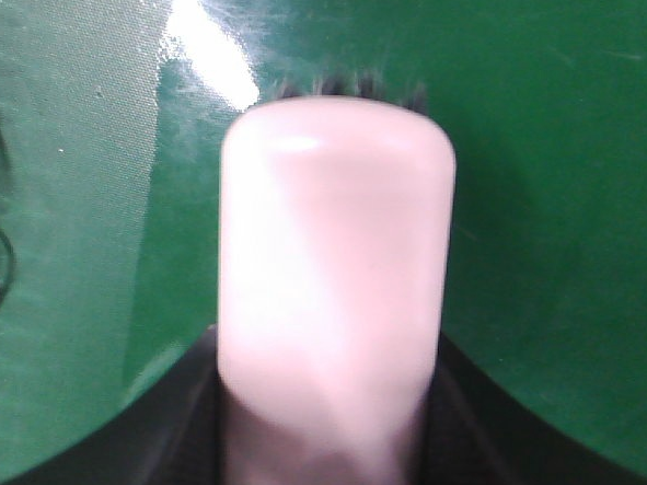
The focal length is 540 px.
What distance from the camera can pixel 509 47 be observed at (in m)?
0.198

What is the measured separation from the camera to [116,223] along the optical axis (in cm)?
23.4

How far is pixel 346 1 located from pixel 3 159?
15.6 centimetres

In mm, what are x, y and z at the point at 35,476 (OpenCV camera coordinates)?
(-42, 34, 80)

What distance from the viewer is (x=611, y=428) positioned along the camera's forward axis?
0.783 ft

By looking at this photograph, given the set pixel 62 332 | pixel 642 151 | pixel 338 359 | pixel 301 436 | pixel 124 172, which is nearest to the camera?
pixel 301 436

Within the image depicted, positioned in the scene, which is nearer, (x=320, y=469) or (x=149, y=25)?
(x=320, y=469)

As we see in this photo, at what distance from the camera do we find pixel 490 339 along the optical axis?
0.232 meters

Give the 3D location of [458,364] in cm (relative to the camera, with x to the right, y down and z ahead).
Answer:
(2.6, 2.3, 10.5)

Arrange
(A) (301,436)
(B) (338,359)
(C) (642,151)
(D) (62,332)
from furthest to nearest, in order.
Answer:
(D) (62,332) → (C) (642,151) → (B) (338,359) → (A) (301,436)

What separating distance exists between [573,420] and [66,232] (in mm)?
234

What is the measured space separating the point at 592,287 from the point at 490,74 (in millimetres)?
95

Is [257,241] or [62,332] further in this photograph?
[62,332]

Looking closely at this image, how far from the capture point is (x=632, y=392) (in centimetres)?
23.3

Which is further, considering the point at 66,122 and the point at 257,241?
the point at 66,122

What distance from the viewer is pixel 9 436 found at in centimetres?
27.4

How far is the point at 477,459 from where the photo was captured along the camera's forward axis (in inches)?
3.35

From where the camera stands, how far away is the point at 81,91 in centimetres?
21.8

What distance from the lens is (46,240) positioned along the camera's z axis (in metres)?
0.239

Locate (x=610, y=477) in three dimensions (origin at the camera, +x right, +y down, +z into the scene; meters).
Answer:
(0.037, 0.030, 0.072)

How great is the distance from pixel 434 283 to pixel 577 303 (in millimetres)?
149

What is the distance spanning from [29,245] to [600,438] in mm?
264

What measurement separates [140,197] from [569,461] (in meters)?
0.194
